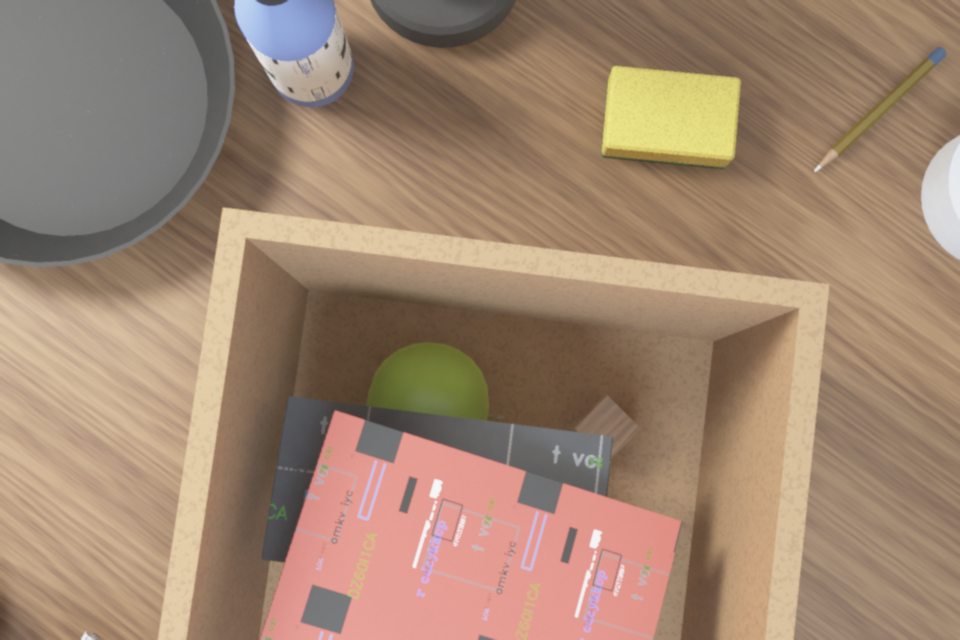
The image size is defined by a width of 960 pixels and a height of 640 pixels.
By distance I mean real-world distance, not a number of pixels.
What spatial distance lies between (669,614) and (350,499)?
0.878 feet

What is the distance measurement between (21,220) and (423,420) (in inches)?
13.03

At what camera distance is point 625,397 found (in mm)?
797

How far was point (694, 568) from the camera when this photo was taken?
2.512 feet

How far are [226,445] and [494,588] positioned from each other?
15.9 cm

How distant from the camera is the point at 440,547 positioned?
0.630 metres

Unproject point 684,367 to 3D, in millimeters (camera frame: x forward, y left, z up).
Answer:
(799, -137, -32)

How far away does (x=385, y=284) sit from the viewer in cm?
71.3

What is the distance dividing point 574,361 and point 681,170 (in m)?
0.150

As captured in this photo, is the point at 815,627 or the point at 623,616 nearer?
the point at 623,616

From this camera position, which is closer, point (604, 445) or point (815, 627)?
point (604, 445)

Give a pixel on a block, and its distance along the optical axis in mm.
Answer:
(608, 423), 765 mm

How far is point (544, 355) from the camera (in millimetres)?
800

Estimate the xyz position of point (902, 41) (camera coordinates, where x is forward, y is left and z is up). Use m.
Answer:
(0.823, -0.291, 0.192)

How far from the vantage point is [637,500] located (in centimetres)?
79.1

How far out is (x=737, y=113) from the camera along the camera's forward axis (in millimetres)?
787

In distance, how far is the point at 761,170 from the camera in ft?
2.672
